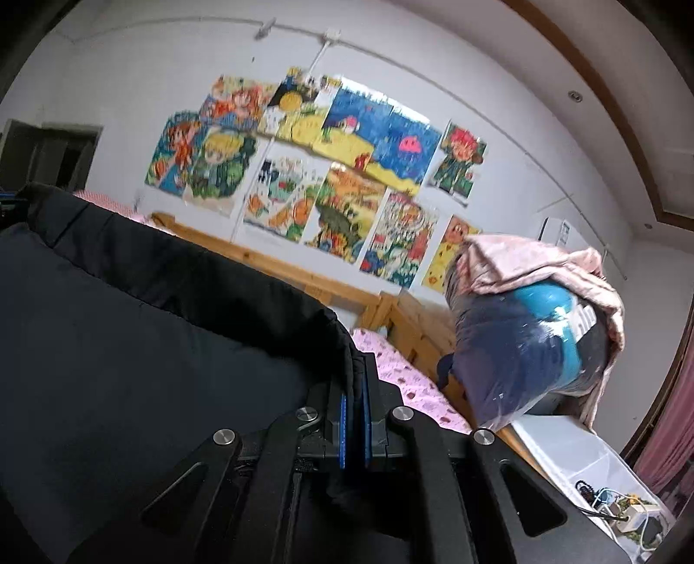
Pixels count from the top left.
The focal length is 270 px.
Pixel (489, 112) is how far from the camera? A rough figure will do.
Approximately 101 cm
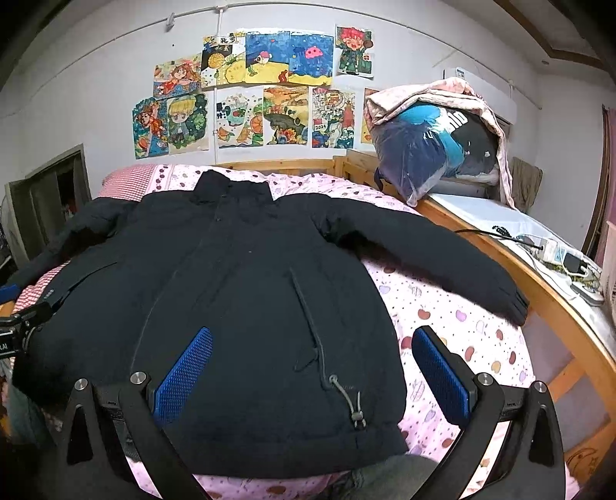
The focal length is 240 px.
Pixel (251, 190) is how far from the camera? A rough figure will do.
Approximately 67 cm
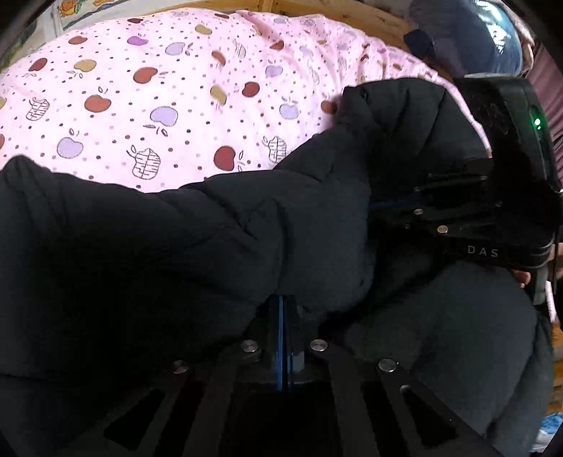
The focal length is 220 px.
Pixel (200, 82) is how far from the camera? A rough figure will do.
Approximately 14 cm
